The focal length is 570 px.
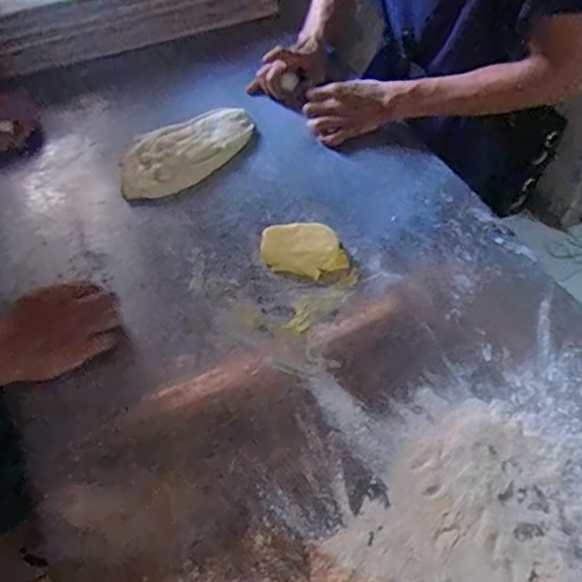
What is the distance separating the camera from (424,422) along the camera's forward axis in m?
0.59

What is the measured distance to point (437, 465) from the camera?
1.832 ft

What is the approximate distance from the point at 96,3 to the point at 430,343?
77.7 cm

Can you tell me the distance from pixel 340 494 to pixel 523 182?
1.61m

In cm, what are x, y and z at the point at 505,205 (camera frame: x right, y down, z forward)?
(72.8, -28.8, 192.0)

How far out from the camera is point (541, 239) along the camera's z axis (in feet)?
6.33

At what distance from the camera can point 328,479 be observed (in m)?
0.55

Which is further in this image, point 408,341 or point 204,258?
point 204,258

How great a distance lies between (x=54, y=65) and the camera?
97.6 cm

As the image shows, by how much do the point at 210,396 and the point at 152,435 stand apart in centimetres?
7.0

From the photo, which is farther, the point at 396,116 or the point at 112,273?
the point at 396,116

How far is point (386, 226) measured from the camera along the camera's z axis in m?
0.74

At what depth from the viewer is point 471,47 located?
2.608 ft

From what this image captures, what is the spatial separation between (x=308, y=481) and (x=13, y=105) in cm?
78.6

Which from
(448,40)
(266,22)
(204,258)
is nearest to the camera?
(204,258)

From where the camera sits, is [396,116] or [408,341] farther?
[396,116]

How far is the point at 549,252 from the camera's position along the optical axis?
181.4 centimetres

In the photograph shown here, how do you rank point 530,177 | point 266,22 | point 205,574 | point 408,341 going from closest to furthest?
point 205,574, point 408,341, point 266,22, point 530,177

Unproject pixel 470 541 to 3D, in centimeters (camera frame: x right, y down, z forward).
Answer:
(16.1, 22.3, 50.6)

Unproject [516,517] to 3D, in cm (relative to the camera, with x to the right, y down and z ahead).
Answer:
(21.4, 21.5, 53.7)

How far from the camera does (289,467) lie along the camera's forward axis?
0.56 metres

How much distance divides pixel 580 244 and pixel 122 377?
1.81 meters

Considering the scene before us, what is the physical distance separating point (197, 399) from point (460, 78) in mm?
560
